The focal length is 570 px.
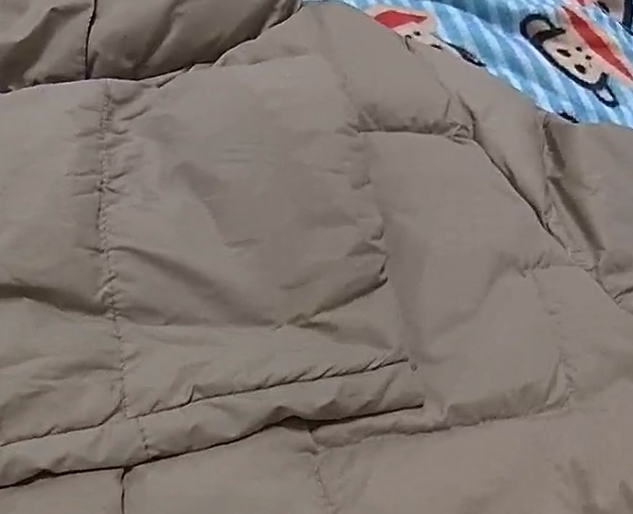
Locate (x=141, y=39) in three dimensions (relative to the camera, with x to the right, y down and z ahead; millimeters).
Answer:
(-67, -94, 220)

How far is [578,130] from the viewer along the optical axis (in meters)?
0.265

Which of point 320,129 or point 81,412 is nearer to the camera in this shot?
point 81,412

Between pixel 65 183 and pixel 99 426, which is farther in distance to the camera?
pixel 65 183

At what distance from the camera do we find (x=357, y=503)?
5.86 inches

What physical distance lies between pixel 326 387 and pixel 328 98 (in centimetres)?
10.4

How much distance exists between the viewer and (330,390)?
0.166 m

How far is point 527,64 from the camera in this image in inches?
13.33

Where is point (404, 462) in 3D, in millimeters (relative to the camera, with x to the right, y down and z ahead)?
(27, 59, 159)

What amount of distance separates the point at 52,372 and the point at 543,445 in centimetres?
15.5

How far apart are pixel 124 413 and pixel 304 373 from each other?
0.178 ft

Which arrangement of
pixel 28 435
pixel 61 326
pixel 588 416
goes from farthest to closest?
pixel 588 416 > pixel 61 326 > pixel 28 435

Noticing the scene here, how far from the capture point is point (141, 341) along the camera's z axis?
0.163 m

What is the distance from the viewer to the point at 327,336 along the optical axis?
17.8 centimetres

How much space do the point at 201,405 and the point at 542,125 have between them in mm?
225

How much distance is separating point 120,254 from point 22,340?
4.0cm

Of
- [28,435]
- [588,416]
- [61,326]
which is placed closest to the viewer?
[28,435]

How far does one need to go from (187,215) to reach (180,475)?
81 mm

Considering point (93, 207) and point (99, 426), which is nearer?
point (99, 426)

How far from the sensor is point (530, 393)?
183 millimetres

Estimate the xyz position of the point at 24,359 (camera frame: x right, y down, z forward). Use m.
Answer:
(-0.081, 0.027, 0.142)

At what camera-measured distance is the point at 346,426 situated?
163 millimetres

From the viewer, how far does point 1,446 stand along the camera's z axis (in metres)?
0.127
